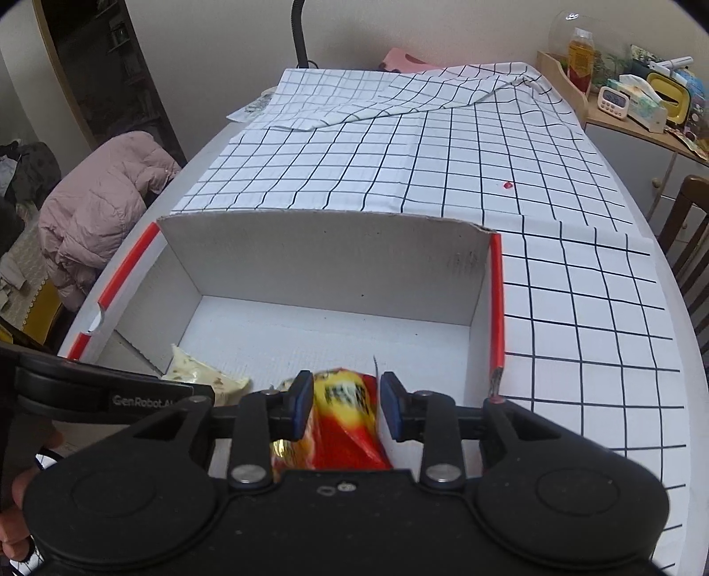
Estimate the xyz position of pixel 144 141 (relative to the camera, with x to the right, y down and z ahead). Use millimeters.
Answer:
(-650, -512, 818)

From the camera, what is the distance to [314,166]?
1.514 feet

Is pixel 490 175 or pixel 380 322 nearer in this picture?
pixel 380 322

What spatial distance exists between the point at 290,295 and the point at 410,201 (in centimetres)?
18.8

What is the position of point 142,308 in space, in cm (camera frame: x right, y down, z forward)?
(-17.7, 0.5, 24.6)

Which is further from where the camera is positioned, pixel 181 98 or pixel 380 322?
pixel 181 98

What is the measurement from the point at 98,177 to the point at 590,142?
1254 millimetres

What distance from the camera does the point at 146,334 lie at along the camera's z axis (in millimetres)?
253

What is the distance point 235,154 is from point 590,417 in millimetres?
628

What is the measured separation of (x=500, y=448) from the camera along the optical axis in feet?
0.22

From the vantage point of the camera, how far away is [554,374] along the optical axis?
0.23 m

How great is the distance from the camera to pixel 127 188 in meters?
0.77

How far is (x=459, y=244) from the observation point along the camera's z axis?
0.20 m

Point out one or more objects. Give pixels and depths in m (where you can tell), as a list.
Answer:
- timer [618,97]
- pink jacket [102,213]: 0.712 m
- checked tablecloth [443,155]: 0.437 m

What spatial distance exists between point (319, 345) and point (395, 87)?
62.7cm

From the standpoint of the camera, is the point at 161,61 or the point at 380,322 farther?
the point at 161,61

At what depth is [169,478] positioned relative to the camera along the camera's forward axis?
0.05 meters

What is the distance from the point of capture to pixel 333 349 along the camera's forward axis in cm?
27.5
